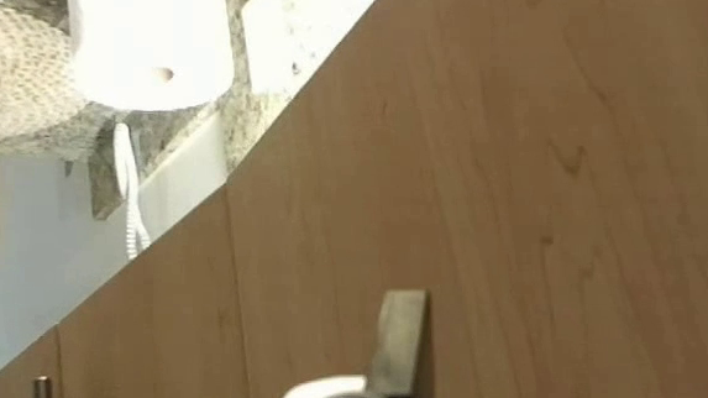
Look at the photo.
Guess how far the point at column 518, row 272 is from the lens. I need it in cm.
30.0 centimetres

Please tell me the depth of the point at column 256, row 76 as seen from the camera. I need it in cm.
114.9 centimetres

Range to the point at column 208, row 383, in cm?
49.9 centimetres

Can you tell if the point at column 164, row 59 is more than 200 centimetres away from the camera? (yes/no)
no

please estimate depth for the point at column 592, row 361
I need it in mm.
269 millimetres

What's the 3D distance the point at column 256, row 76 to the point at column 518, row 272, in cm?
88.3 centimetres

